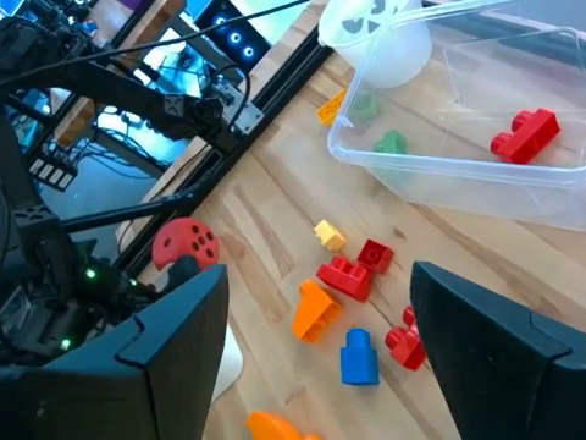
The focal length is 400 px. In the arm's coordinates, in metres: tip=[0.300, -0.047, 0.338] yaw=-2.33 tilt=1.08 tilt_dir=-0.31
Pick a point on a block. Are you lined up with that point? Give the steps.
Block: at (358, 353)
Spot straight below the gripper: (555, 407)
Gap right in the image ≈ -0.165 m
Gap up in the image ≈ 0.062 m
Image right, in the arm's axes = (cos(yaw), sin(yaw)) = (cos(-2.33), sin(-2.33)) = (-0.688, -0.725)
Image up, in the arm's axes = (-sin(yaw), cos(yaw)) = (0.725, -0.688)
Move = gap right × image right + gap up × image up = -0.165 × (-0.688, -0.725) + 0.062 × (0.725, -0.688) = (0.158, 0.077) m
Target = tip + move = (0.300, -0.047) + (0.158, 0.077) = (0.458, 0.030) m
Distance to move = √(0.158² + 0.077²) = 0.176 m
Lined up (within 0.02 m)? 0.176 ≥ 0.02, so no
